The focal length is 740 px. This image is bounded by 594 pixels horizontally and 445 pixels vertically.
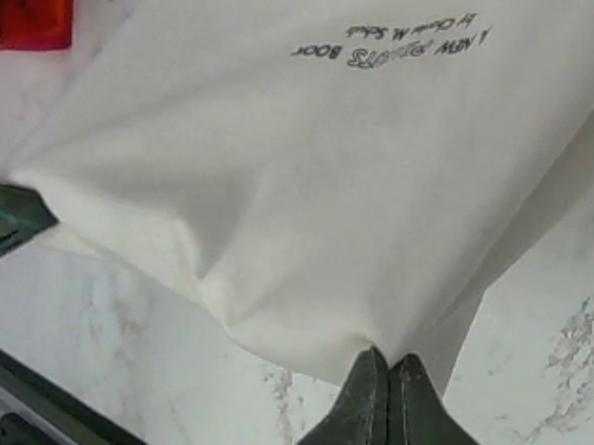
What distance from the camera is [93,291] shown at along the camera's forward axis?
0.532m

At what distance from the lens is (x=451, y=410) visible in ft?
0.983

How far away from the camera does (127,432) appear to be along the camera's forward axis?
0.505 m

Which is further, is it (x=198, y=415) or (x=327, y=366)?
(x=198, y=415)

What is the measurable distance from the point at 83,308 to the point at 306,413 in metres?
0.237

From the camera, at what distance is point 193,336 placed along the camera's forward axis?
44.2cm

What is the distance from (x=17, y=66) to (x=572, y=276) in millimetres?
494

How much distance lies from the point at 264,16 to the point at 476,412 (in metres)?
0.177

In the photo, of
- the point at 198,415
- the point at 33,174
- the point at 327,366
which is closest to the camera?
the point at 327,366

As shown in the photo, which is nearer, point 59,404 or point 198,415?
point 198,415

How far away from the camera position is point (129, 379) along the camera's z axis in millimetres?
500

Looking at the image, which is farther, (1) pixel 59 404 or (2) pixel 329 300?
(1) pixel 59 404

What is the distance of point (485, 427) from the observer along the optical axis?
0.287 metres

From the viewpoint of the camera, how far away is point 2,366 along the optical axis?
0.661 meters

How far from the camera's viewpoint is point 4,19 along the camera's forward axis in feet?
1.703

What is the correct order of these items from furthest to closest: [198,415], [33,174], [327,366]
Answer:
[198,415], [33,174], [327,366]

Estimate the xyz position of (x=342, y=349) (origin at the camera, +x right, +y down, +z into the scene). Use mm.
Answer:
(9, 26, 151)

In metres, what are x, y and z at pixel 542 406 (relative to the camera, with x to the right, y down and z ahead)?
(0.093, 0.070, 0.267)

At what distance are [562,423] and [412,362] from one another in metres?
0.158

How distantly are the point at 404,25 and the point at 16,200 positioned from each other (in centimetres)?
15.6

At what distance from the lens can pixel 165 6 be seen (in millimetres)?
323

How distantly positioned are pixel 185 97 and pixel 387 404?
18.6 centimetres

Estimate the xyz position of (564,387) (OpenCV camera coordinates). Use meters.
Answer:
(0.099, 0.061, 0.260)
